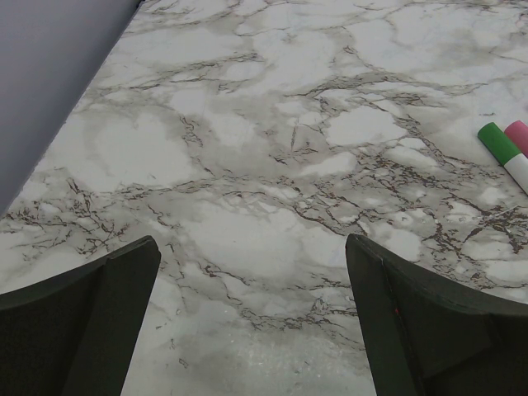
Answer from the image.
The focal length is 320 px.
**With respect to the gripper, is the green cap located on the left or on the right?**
right

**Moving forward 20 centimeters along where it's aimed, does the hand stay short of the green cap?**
no

